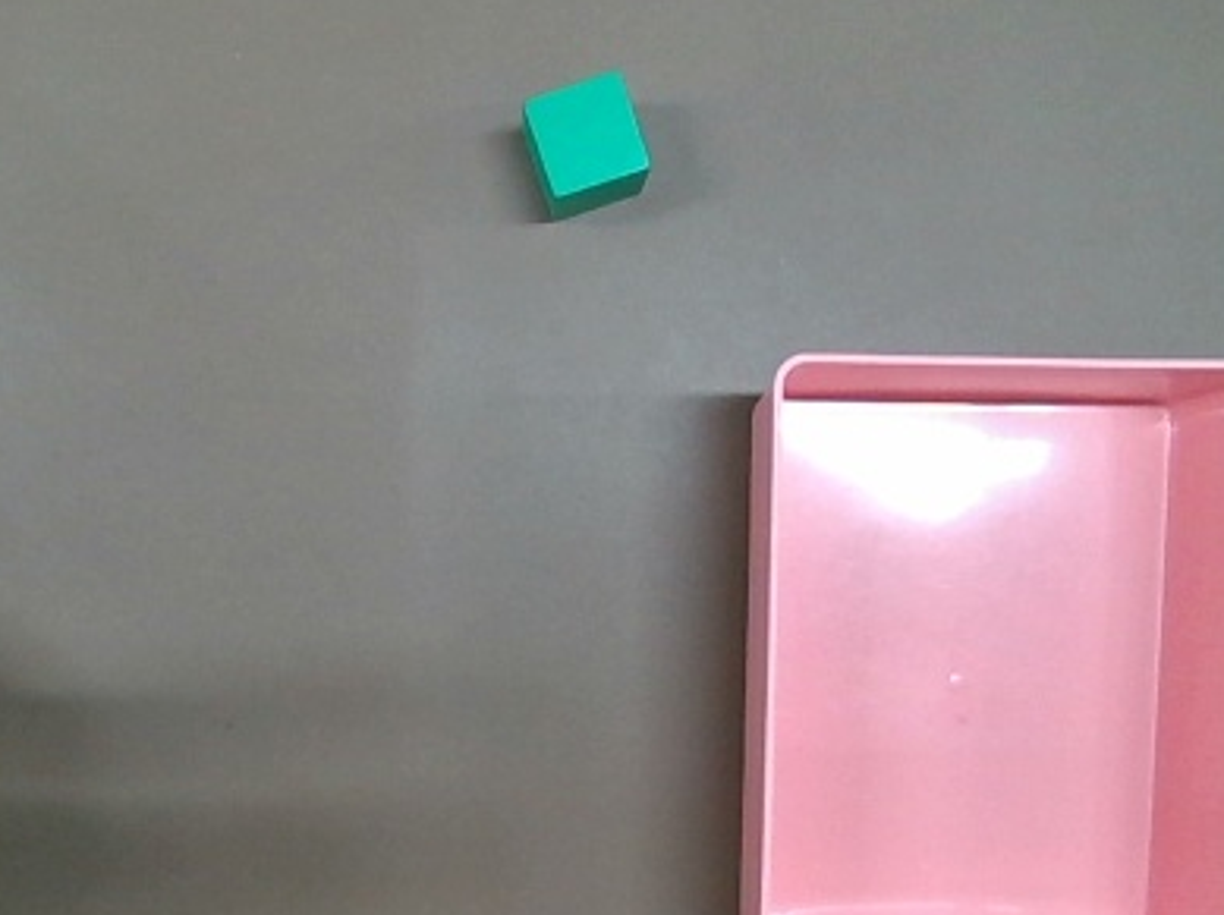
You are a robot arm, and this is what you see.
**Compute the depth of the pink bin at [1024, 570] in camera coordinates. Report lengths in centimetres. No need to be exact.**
approximately 64 cm

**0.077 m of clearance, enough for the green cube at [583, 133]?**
yes

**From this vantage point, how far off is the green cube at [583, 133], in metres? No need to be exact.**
approximately 0.58 m

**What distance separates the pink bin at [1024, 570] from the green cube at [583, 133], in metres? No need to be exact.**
approximately 0.32 m

